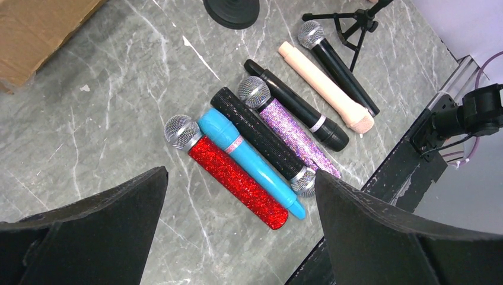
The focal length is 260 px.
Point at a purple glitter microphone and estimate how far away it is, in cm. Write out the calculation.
Location: (254, 93)
Edge pixels: (242, 81), (338, 177)
Apparent span = sqrt((338 - 242)^2 + (177 - 81)^2) = 136 px
Physical span ≈ 23.5 cm
Distance = focal length * physical span / apparent span = 260 * 23.5 / 136 = 44.9 cm
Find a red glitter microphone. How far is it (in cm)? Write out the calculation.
Location: (185, 138)
Edge pixels: (168, 120), (285, 222)
Apparent span = sqrt((285 - 168)^2 + (222 - 120)^2) = 155 px
Physical span ≈ 23.5 cm
Distance = focal length * physical span / apparent span = 260 * 23.5 / 155 = 39.4 cm
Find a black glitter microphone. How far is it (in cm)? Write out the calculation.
Location: (263, 139)
Edge pixels: (257, 150), (274, 134)
Apparent span = sqrt((274 - 257)^2 + (150 - 134)^2) = 23 px
Physical span ≈ 3.9 cm
Distance = focal length * physical span / apparent span = 260 * 3.9 / 23 = 44.1 cm
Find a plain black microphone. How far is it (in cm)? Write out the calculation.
Location: (313, 41)
Edge pixels: (303, 24), (358, 103)
Apparent span = sqrt((358 - 303)^2 + (103 - 24)^2) = 96 px
Physical span ≈ 19.0 cm
Distance = focal length * physical span / apparent span = 260 * 19.0 / 96 = 51.5 cm
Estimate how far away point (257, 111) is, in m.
0.445
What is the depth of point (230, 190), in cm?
39.4
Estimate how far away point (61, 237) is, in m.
0.066
